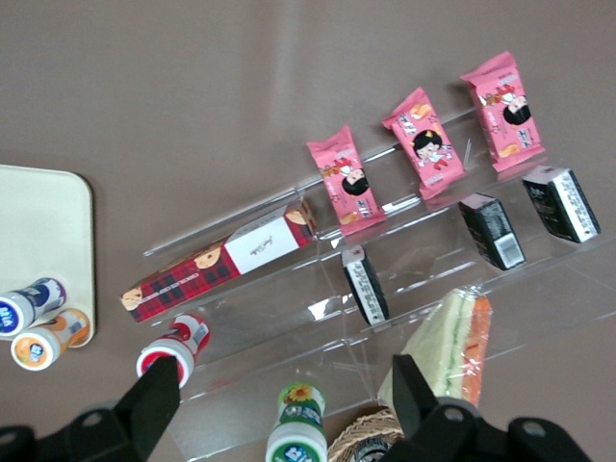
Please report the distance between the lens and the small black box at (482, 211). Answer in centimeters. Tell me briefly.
From the lens, the small black box at (482, 211) is about 36.0 cm away.
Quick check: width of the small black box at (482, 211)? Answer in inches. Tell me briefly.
To fit around the small black box at (482, 211), the fingers should spread 1.6 in.
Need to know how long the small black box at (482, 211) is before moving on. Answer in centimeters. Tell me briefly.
Measured end to end, the small black box at (482, 211) is approximately 8.4 cm.
